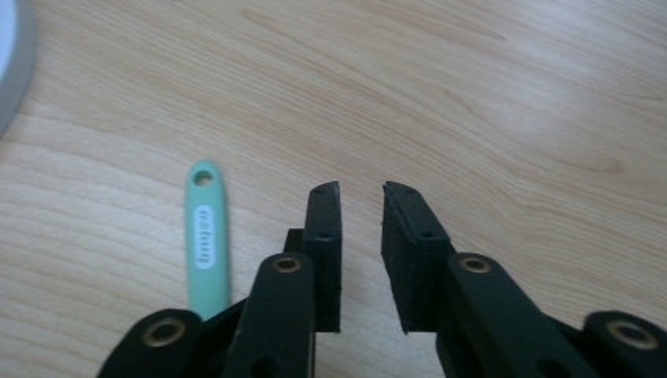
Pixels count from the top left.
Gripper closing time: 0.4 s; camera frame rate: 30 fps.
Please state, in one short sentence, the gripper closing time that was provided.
The gripper closing time is 0.4 s.
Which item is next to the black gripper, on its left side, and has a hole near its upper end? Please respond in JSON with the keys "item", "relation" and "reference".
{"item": "teal handle", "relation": "next to", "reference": "black gripper"}
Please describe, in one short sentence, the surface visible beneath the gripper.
The surface is a light tabletop with a wood-grain pattern.
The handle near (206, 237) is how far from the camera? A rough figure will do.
The camera depth at the handle near (206, 237) is 13 cm.
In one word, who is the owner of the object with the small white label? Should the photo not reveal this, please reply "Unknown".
Unknown
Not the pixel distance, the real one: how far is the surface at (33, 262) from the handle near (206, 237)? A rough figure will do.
The 3D distance between the surface at (33, 262) and the handle near (206, 237) comes to 6 cm.
